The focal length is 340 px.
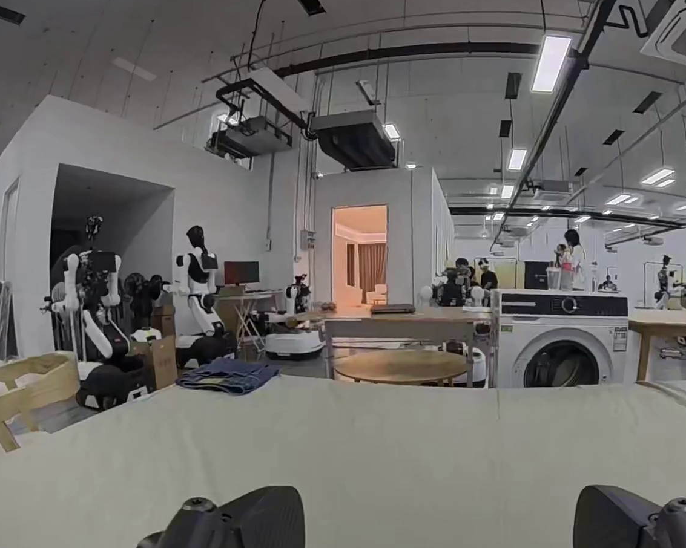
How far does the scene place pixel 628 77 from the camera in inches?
174.14

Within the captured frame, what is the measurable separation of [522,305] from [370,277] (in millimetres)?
5869

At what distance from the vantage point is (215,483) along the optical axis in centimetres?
45.5

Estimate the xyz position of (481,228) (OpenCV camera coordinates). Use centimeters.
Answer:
(321.7, -116.6, 774.1)

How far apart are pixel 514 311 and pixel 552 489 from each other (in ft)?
3.23

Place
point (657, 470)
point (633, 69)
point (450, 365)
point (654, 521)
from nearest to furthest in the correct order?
1. point (654, 521)
2. point (657, 470)
3. point (450, 365)
4. point (633, 69)

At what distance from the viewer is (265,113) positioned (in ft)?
18.66

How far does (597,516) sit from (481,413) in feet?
2.33

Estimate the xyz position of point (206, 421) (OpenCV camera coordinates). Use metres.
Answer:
(-0.325, 0.313, 0.706)

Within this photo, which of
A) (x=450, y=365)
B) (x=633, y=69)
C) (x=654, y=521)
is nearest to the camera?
(x=654, y=521)

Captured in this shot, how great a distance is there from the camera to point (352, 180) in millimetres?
6718

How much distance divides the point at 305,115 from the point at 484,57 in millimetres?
3404

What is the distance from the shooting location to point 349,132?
5.31 meters

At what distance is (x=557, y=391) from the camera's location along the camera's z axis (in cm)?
78.9

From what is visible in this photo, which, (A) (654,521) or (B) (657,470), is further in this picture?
(B) (657,470)

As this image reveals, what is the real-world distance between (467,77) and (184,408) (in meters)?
7.32

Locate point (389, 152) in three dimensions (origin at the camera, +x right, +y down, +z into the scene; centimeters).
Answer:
(75.8, -226.7, 619.8)

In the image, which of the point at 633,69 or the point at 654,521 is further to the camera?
the point at 633,69

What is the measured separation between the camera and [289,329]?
413.6 cm

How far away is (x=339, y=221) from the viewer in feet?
23.66

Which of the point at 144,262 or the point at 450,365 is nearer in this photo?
the point at 450,365

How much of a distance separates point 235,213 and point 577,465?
20.195 feet

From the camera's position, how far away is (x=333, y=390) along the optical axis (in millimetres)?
951
